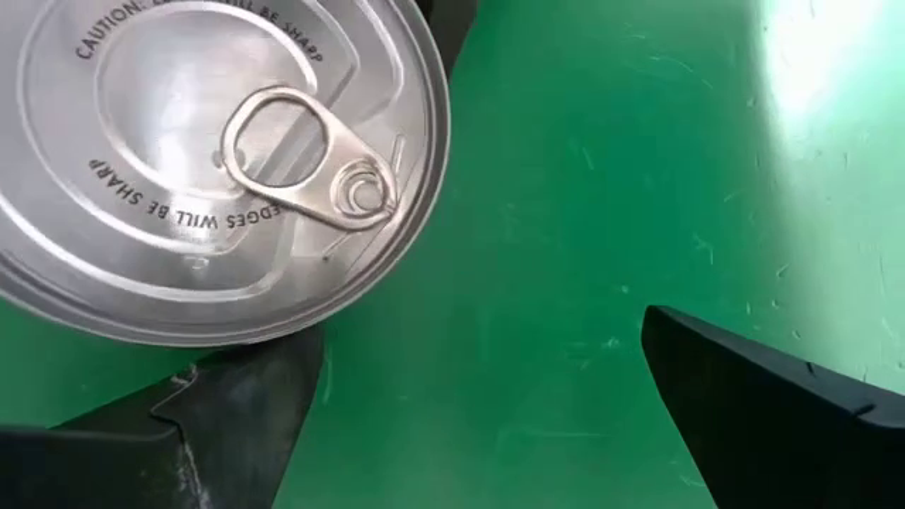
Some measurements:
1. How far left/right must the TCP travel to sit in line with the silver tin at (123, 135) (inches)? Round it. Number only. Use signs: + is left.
+3
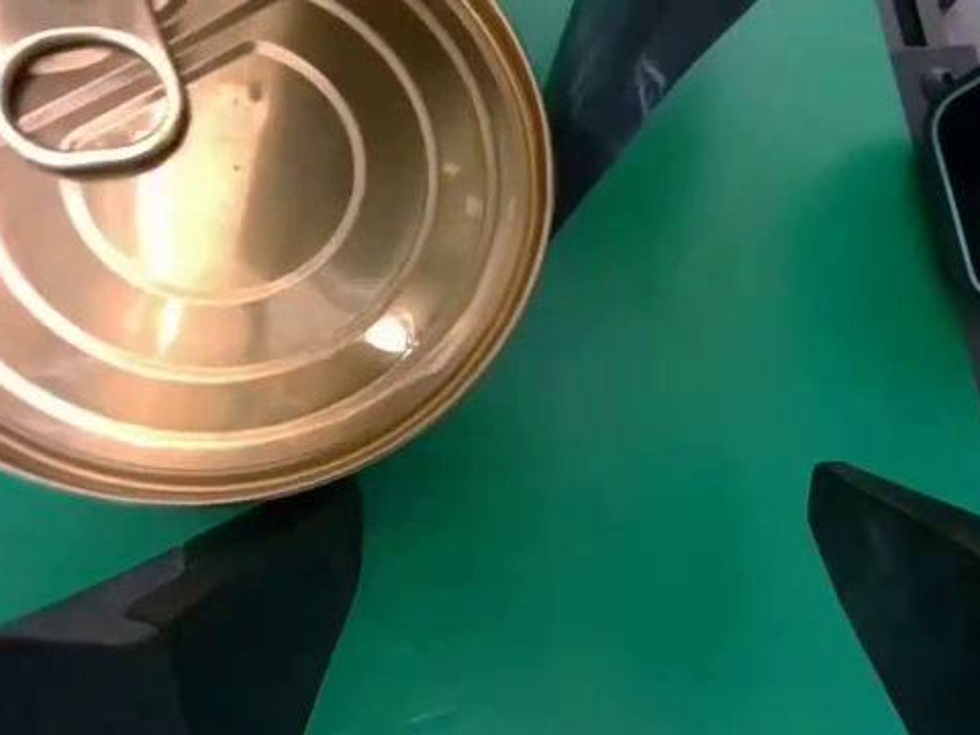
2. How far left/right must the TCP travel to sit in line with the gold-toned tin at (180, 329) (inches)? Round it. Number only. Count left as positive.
+2
